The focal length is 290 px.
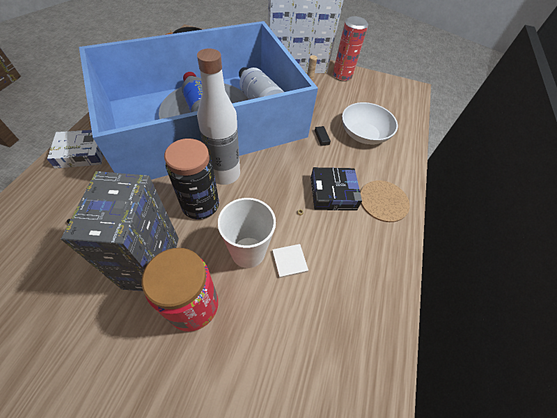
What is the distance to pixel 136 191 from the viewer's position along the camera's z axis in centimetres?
33.2

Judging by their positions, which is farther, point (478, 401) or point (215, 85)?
point (478, 401)

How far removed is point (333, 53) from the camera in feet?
7.499

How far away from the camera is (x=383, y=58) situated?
229.7 cm

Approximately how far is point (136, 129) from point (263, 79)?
270 millimetres

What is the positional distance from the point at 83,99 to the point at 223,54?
62.84 inches

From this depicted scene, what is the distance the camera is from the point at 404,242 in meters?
0.507

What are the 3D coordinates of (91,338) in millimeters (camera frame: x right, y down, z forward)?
(-252, 174, 393)

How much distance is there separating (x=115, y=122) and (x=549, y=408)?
2.673 ft

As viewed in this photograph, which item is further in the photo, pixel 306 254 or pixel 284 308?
pixel 306 254

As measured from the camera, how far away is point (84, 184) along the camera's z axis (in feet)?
1.732

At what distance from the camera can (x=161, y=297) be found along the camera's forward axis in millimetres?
306

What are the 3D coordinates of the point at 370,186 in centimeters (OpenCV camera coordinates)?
(17.8, -4.4, 56.5)

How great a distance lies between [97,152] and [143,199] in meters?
0.294

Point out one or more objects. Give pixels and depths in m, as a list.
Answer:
- jar (192,177): 0.409 m
- can (349,47): 0.683 m
- bowl (369,122): 0.667 m
- bottle (218,119): 0.427 m

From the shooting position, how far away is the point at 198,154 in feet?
1.343

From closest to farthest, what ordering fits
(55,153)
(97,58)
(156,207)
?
(156,207) < (55,153) < (97,58)

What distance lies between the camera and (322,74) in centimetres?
76.7
